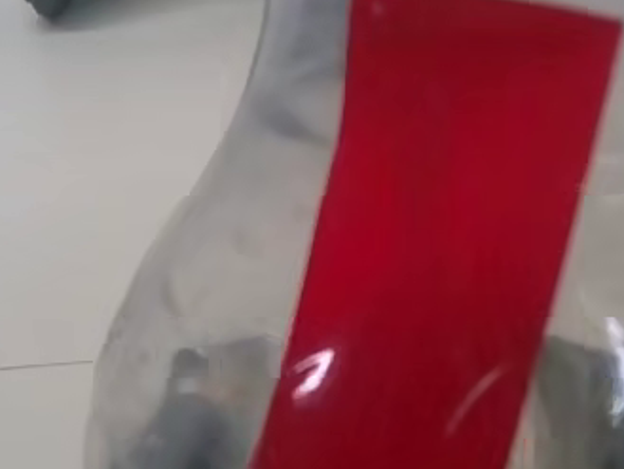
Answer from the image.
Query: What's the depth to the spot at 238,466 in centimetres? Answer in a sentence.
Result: By my estimate, the spot at 238,466 is 8.4 centimetres from the camera.
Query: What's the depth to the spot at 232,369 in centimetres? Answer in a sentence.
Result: By my estimate, the spot at 232,369 is 13.9 centimetres from the camera.
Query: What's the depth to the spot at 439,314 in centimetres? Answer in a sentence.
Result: By my estimate, the spot at 439,314 is 12.5 centimetres from the camera.
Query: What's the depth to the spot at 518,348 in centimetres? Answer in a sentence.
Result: By my estimate, the spot at 518,348 is 11.7 centimetres from the camera.
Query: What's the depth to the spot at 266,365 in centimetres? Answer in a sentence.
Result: By my estimate, the spot at 266,365 is 13.8 centimetres from the camera.
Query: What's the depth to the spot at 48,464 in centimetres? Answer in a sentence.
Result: By my estimate, the spot at 48,464 is 16.0 centimetres from the camera.
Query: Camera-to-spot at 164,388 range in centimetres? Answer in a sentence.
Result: The spot at 164,388 lies at roughly 14.0 centimetres from the camera.
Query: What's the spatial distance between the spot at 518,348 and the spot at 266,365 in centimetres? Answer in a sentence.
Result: The distance from the spot at 518,348 to the spot at 266,365 is 4.7 centimetres.
